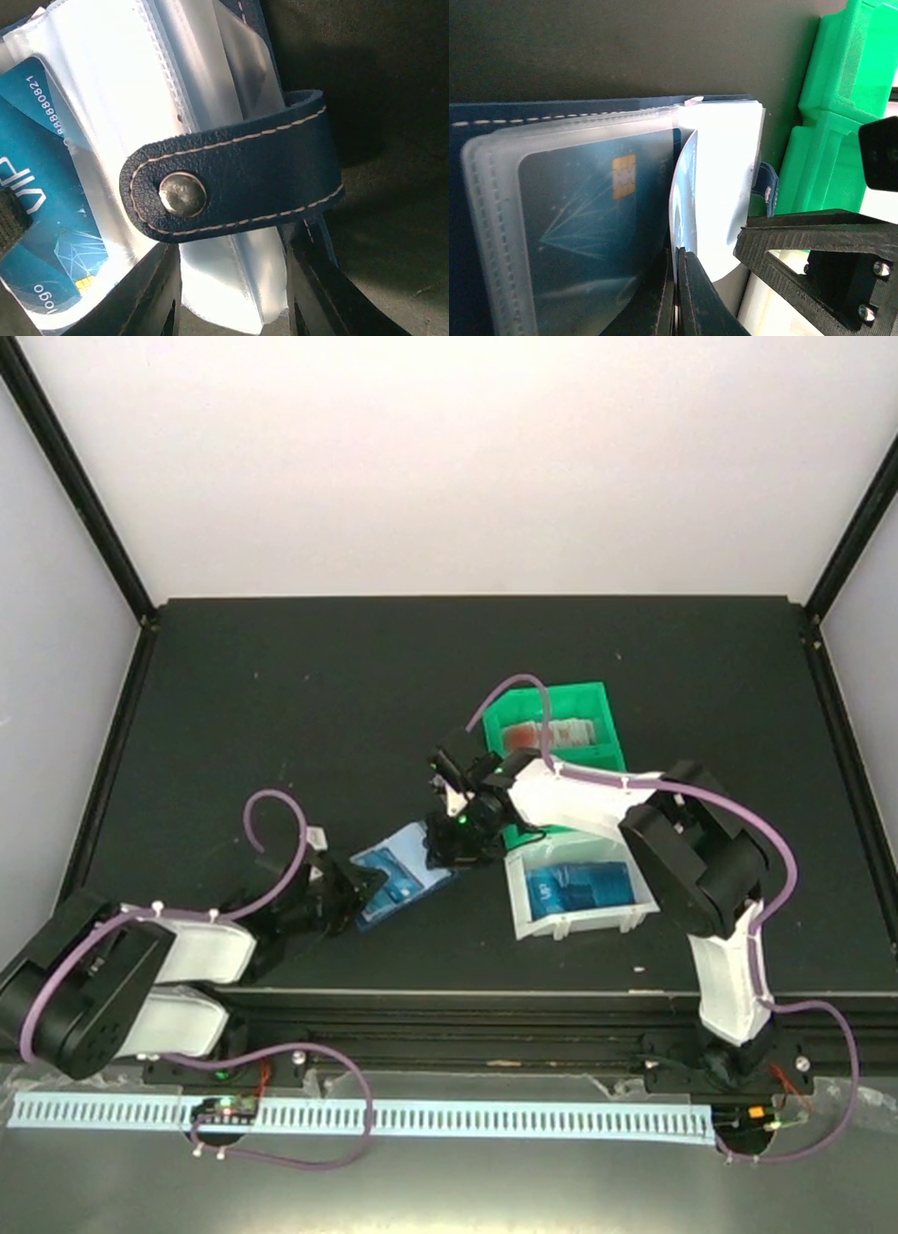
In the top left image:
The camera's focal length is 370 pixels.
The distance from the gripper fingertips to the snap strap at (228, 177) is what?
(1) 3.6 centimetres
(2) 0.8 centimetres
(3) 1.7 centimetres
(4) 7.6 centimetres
1
